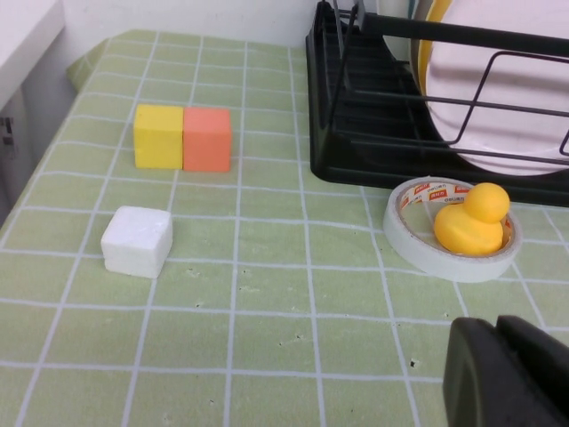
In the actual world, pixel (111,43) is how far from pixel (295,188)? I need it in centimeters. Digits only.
29.2
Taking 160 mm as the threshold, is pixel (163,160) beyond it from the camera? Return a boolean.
True
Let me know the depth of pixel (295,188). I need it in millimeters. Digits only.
384
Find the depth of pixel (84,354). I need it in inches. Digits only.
10.4
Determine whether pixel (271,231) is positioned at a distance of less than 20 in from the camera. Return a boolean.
True
